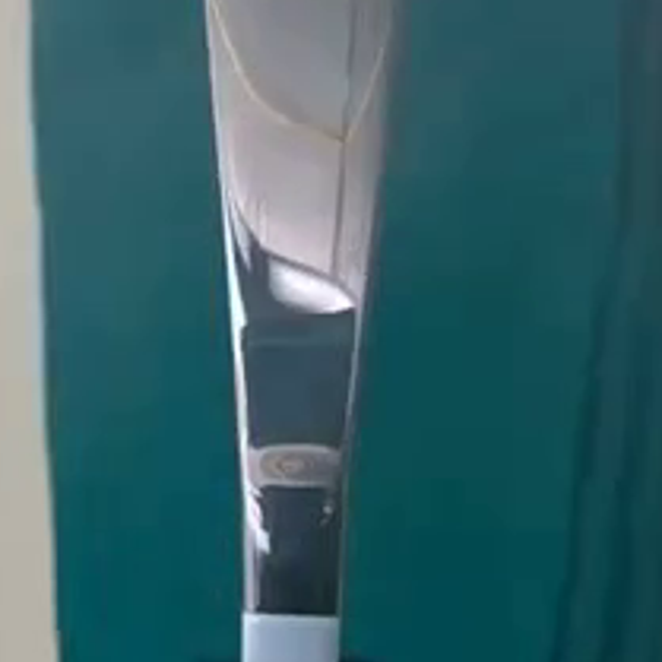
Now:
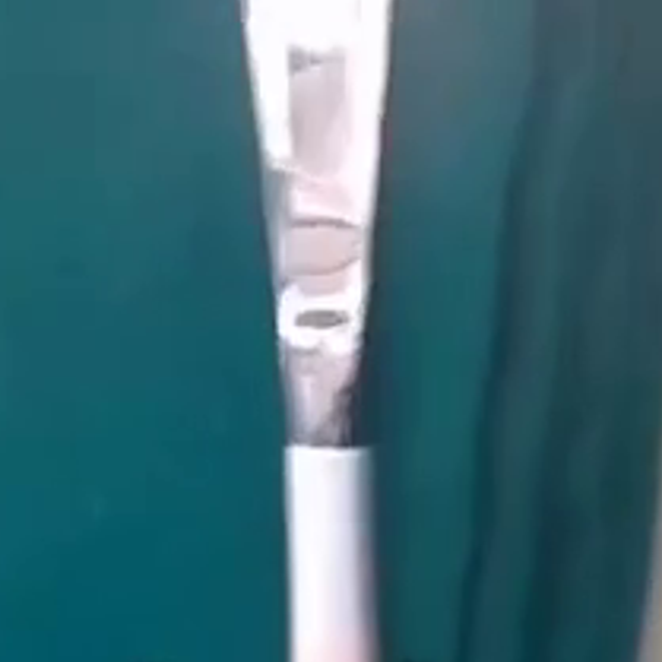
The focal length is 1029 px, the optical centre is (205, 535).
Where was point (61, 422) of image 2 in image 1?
hidden
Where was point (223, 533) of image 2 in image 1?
[402, 563]
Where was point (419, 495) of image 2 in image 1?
[557, 548]
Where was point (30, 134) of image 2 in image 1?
hidden
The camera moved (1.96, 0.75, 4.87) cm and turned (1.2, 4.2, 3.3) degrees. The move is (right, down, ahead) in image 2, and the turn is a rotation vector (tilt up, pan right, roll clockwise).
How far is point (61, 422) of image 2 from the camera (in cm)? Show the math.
Match in image 1: hidden, so can't triangulate
Estimated depth ~ 14.4 cm
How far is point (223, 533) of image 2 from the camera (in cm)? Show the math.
Match in image 1: (402, 563)
Lens distortion: small
With the camera's turn undone = (402, 563) rotated by (-1.2, -4.2, -3.3) degrees = (327, 575)
Disparity in x = 327 - 223 = 104 px
Pixels from centre = 327 - 205 = 122 px
Depth = (focal length * move right - pixels from centre * move ahead) / disparity = (1029 * 1.96 - 122 * 4.87) / 104 = (2016.84 - 594.14) / 104 = 1422.7 / 104 = 13.7 cm
